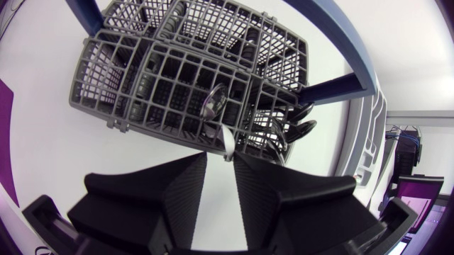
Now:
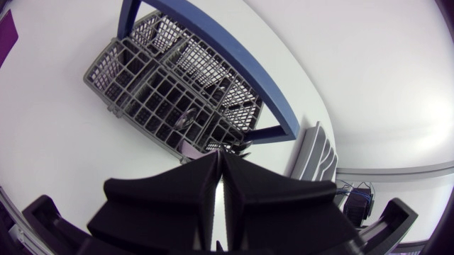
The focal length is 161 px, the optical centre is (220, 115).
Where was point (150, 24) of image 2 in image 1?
[128, 2]
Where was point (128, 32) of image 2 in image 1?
[101, 24]
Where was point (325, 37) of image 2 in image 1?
out of view
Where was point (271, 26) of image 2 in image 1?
out of view
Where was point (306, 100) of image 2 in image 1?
hidden
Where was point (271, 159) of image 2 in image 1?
[324, 116]
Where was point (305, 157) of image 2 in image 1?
[358, 107]
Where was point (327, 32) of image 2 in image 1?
out of view
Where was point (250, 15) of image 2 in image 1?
out of view
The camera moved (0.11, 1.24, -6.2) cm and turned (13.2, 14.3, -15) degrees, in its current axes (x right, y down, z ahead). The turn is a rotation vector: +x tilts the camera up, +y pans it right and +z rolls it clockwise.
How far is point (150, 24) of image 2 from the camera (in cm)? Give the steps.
In image 1: (128, 2)
Lens distortion: too large to triangulate
Depth ~ 17.4 cm
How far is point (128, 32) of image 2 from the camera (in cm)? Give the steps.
In image 1: (101, 24)
Lens distortion: too large to triangulate
Depth ~ 14.9 cm
